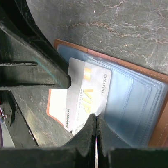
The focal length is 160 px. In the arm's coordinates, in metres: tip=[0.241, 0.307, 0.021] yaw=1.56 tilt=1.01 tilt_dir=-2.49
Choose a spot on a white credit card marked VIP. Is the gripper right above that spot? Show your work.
White credit card marked VIP: at (86, 96)
Going straight down, the gripper lands at: (106, 114)
Offset right in the image ≈ -0.015 m
Offset up in the image ≈ 0.018 m
Image right, in the arm's axes = (cos(yaw), sin(yaw)) = (cos(1.56), sin(1.56)) = (0.011, 1.000)
Image up, in the arm's axes = (-sin(yaw), cos(yaw)) = (-1.000, 0.011)
Move = offset right * image right + offset up * image up = -0.015 * (0.011, 1.000) + 0.018 * (-1.000, 0.011) = (-0.018, -0.015) m
New position = tip + move = (0.241, 0.307) + (-0.018, -0.015) = (0.223, 0.292) m
Length of the move = sqrt((-0.018)^2 + (-0.015)^2) = 0.023 m
Lined up (within 0.02 m)? 0.023 >= 0.02, so no
